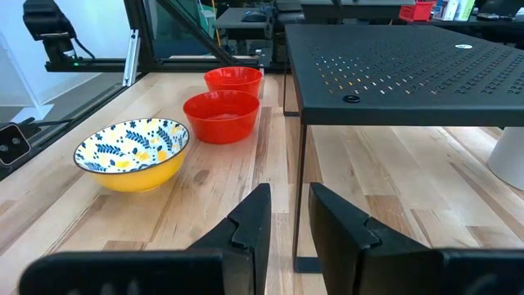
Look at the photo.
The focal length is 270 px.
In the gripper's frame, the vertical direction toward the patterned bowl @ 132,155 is down.
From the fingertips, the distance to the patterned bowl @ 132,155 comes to 0.300 m.
